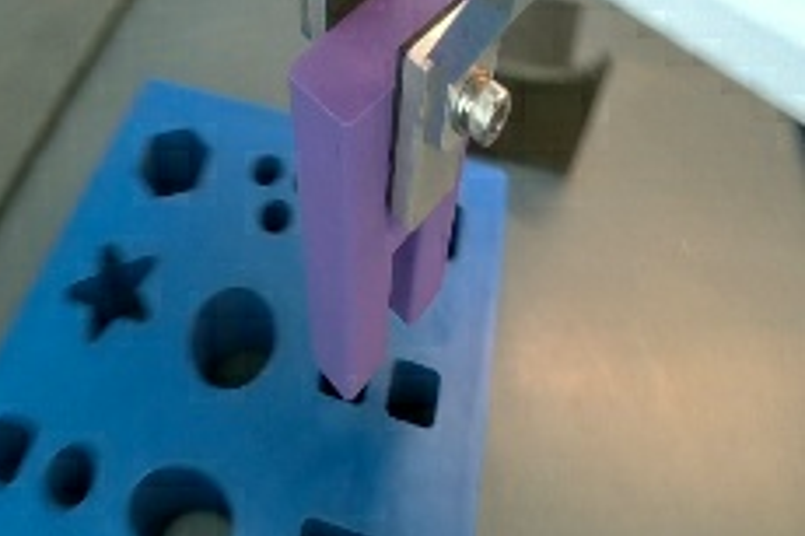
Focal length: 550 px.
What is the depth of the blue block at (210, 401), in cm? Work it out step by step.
True span ≈ 22.7 cm
Edges: (2, 347), (476, 471)
Apparent span = √((476 − 2)² + (471 − 347)²) = 490 px
Distance from the camera = focal length × true span ÷ apparent span = 550 × 22.7 ÷ 490 = 25.5 cm
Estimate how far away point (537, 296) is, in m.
0.34
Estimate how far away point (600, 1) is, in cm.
47.7
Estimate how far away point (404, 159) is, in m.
0.14
